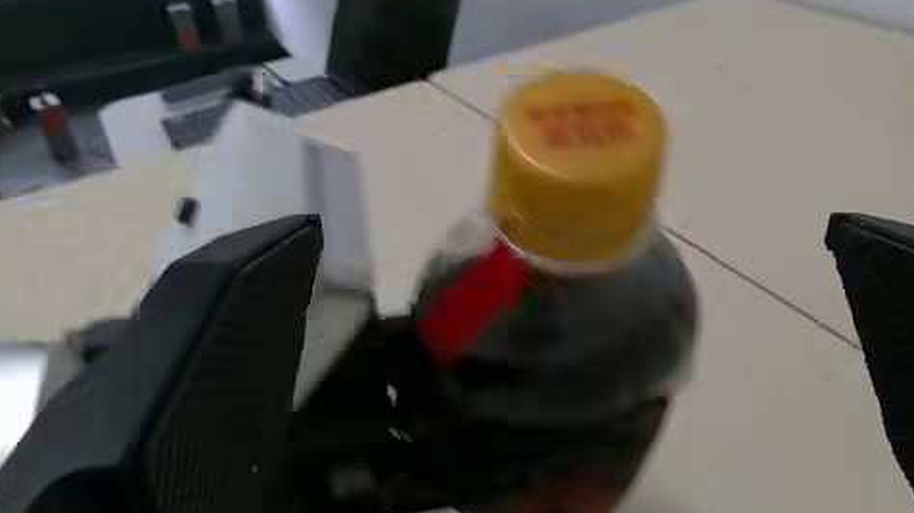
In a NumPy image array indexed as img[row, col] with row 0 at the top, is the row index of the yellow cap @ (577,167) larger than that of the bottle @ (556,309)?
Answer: no
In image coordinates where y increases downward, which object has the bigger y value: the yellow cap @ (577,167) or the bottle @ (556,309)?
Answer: the bottle
